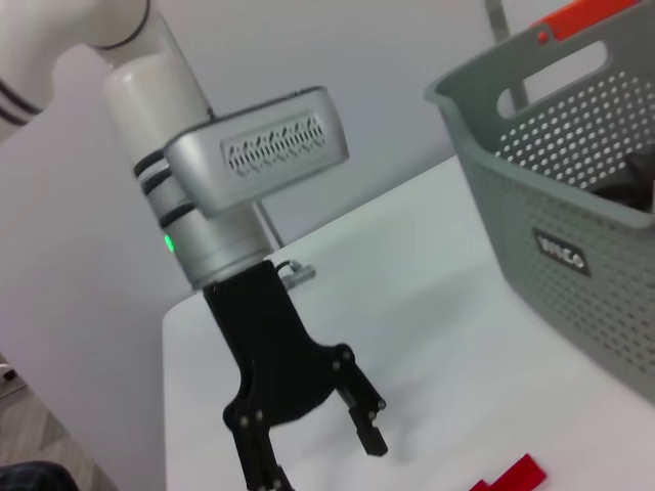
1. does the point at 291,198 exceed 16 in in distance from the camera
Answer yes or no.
Yes.
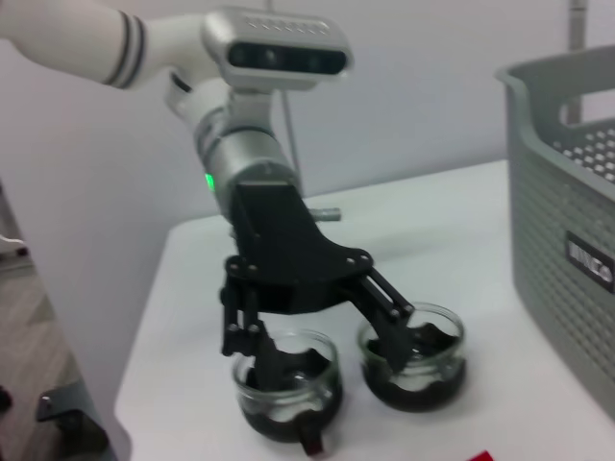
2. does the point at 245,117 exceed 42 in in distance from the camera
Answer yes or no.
No.
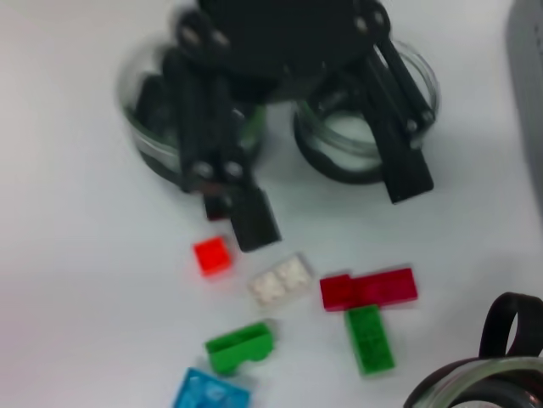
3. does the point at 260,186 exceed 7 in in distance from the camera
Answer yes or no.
Yes.
